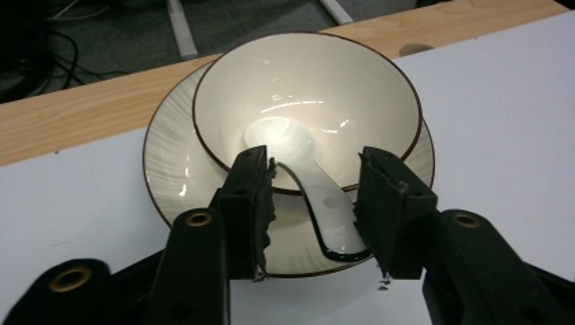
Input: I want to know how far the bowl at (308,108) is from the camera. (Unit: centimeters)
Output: 20.1 cm
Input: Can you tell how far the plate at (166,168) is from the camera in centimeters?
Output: 18.1 cm
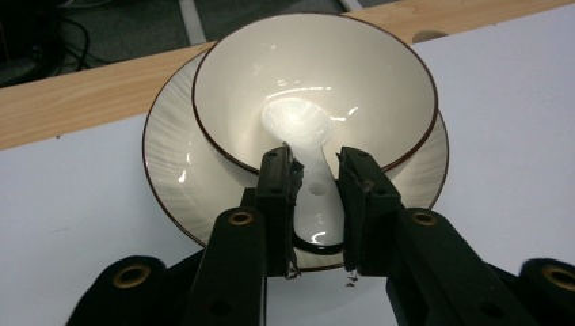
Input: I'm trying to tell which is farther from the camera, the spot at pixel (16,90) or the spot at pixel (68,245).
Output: The spot at pixel (16,90)
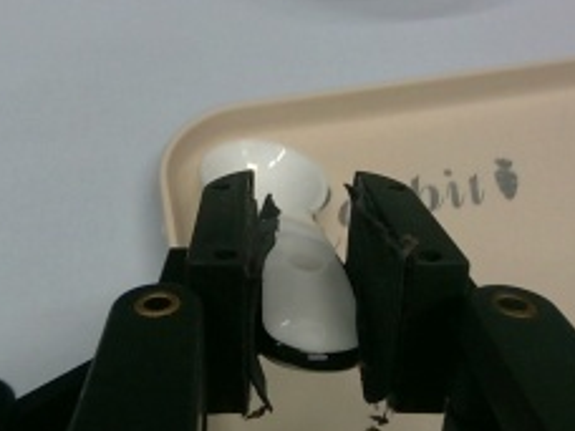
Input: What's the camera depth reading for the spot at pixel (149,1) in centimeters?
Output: 27.6 cm
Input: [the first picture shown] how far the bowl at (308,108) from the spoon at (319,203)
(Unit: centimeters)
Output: 11.4 cm
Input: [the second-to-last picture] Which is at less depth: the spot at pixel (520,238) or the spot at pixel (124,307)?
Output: The spot at pixel (124,307)
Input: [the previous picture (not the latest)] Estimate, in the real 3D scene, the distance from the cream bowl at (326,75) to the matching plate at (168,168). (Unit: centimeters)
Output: 11.0 cm
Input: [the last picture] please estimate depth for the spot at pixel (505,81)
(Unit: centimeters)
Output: 23.0 cm
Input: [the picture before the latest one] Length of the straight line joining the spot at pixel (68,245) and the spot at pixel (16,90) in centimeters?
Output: 18.7 cm
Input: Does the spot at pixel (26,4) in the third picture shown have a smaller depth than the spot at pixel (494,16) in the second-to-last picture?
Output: Yes
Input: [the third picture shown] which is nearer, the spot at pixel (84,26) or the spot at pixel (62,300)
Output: The spot at pixel (62,300)
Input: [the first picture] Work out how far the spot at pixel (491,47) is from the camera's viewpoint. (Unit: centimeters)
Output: 30.3 cm
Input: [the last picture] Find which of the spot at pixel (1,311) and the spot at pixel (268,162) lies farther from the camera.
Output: The spot at pixel (268,162)
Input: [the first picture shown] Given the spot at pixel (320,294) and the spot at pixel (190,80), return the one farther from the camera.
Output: The spot at pixel (190,80)
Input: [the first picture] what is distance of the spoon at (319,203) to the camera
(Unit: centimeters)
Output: 9.9 cm
